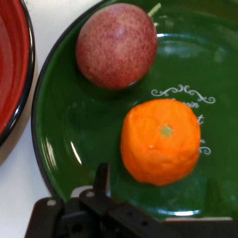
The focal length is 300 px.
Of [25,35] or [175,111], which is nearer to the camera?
[175,111]

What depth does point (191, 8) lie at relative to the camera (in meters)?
0.26

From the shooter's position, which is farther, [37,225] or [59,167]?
[59,167]

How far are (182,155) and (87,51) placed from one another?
0.329ft

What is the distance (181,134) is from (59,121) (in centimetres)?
10.0

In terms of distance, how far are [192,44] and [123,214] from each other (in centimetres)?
20.2

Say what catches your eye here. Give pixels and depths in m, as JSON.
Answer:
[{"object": "reddish passion fruit", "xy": [116, 44], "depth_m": 0.212}, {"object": "orange", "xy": [160, 141], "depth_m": 0.201}]

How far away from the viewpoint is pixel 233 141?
24.7 cm

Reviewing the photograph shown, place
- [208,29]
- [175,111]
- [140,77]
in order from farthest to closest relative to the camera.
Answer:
[208,29], [140,77], [175,111]

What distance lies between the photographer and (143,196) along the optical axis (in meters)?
0.24

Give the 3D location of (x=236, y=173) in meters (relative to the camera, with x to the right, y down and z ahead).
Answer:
(0.094, 0.043, 0.241)

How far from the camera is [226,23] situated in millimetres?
264

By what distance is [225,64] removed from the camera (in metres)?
0.26

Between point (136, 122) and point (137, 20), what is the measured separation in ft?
0.24

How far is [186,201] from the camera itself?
0.776 feet

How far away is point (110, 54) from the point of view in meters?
0.21

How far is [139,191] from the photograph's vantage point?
239mm

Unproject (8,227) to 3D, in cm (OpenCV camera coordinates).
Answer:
(-8.7, 8.5, 23.8)
